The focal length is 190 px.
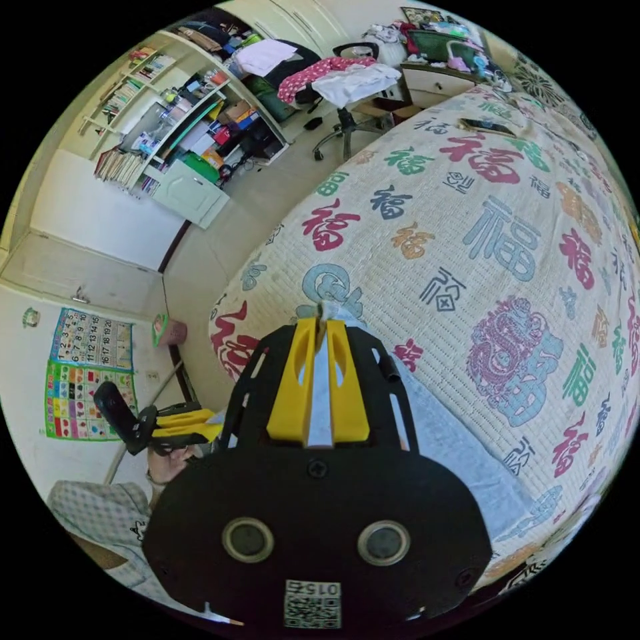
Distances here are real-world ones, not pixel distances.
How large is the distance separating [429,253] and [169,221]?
3.34 m

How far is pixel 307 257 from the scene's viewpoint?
446mm

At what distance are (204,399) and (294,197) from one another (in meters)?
1.98

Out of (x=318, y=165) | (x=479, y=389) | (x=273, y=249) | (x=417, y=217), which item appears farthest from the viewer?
(x=318, y=165)

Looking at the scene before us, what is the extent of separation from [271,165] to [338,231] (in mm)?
2104

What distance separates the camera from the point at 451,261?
30.7 centimetres

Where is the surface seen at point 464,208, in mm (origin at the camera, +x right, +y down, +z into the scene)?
(325, -266, 302)

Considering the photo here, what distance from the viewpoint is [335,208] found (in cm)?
44.1

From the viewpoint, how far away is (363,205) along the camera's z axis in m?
0.41

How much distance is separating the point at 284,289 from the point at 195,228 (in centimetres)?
276.2

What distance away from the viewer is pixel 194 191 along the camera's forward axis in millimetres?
1488

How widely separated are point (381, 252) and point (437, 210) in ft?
0.57

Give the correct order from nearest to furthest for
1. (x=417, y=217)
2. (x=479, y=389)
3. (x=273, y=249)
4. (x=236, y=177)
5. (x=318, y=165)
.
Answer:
(x=479, y=389), (x=417, y=217), (x=273, y=249), (x=318, y=165), (x=236, y=177)

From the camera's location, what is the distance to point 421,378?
0.30m

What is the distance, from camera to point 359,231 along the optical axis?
0.40m

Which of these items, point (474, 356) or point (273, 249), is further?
point (273, 249)

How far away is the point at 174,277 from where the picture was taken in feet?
7.08

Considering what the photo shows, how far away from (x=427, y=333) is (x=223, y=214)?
2431 millimetres

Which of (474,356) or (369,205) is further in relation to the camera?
(369,205)

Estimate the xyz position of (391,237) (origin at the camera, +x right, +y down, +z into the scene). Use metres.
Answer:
(0.153, -0.193, 0.368)

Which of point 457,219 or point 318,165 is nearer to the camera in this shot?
point 457,219

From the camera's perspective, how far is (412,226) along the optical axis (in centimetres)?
35.0

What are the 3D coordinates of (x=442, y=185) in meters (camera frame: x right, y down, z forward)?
(0.300, -0.348, 0.328)
